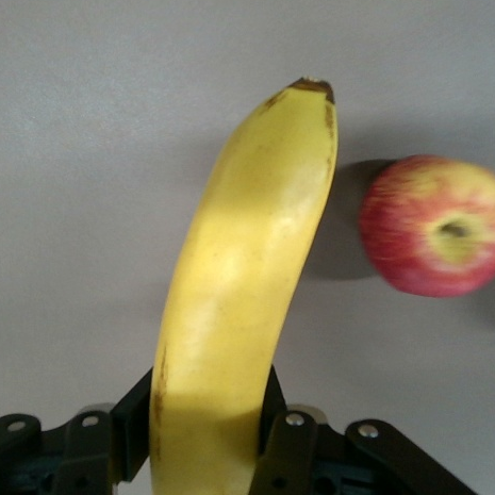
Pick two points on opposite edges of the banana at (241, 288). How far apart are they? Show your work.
True size ≈ 3.7 cm
Edge pixels: (175, 270), (290, 301)
Size in the image = √((290 - 175)² + (301 - 270)²) = 119 px
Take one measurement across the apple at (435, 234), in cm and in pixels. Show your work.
True size ≈ 6.7 cm
Edge pixels: (421, 295), (453, 160)
Size in the image = √((453 - 421)² + (295 - 160)²) = 139 px
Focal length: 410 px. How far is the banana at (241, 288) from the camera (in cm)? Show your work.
Distance from the camera = focal length × true size / size in the image = 410 × 3.7 / 119 = 12.7 cm
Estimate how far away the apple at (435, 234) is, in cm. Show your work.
Distance from the camera = focal length × true size / size in the image = 410 × 6.7 / 139 = 19.8 cm
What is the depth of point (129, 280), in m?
0.271
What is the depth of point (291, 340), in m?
0.281
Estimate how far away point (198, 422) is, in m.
0.123
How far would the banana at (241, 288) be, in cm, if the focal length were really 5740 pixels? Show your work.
Distance from the camera = focal length × true size / size in the image = 5740 × 3.7 / 119 = 178.5 cm
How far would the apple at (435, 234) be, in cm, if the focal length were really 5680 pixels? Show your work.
Distance from the camera = focal length × true size / size in the image = 5680 × 6.7 / 139 = 273.8 cm
